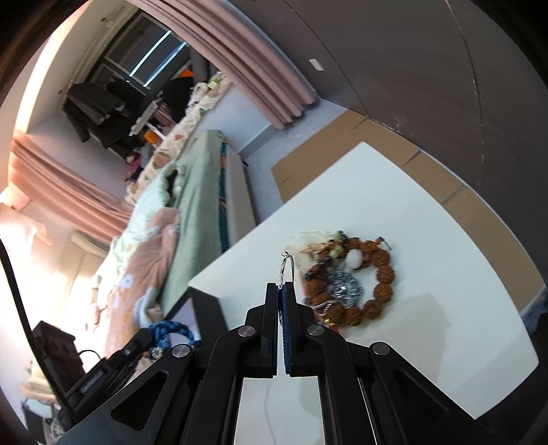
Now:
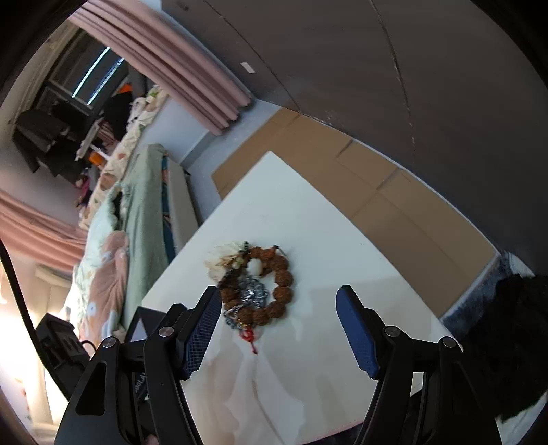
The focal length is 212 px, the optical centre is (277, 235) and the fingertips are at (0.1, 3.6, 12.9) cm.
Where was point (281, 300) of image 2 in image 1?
[383, 299]
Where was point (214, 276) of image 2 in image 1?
[298, 264]
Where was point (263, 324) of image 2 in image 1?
[355, 324]
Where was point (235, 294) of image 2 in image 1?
[323, 287]
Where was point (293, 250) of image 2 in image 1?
[396, 246]
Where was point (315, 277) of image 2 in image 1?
[419, 276]
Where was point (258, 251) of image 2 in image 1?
[357, 242]
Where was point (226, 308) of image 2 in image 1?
[314, 302]
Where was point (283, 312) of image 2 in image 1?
[380, 313]
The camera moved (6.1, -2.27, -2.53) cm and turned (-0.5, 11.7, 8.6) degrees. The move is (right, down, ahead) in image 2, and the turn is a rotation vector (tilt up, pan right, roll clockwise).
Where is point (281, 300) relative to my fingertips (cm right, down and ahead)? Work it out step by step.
Same point in image 1: (383, 299)
Lens distortion: too large to triangulate
Estimated depth ≈ 20.5 cm
Right of the camera ≈ 0.4 cm
Down from the camera ≈ 6.5 cm
Offset = (right, down, depth) − fingertips = (0.4, 6.5, 20.5) − (0.1, 3.6, 12.9) = (0.3, 2.9, 7.6) cm
Between the fingers? no
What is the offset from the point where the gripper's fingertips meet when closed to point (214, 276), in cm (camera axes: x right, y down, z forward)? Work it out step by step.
Same point in image 1: (298, 264)
Lens distortion: small
Corrected for the turn = (298, 264) rotated by (0.5, -11.7, -8.6) degrees = (259, 262)
Disparity in x = 259 − 214 = 45 px
Pixels from centre = 259 − 277 = -18 px
Depth = (focal length × move right − pixels from centre × move ahead) / disparity = (212 × 6.1 − (-18) × (-2.53)) / 45 = (1293.2 − 45.54) / 45 = 1247.66 / 45 = 27.7 cm
Right of the camera ≈ -8.6 cm
Down from the camera ≈ 5.6 cm
Offset = (right, down, depth) − fingertips = (-8.6, 5.6, 27.7) − (0.1, 3.6, 12.9) = (-8.7, 2.0, 14.8) cm
Between the fingers? no
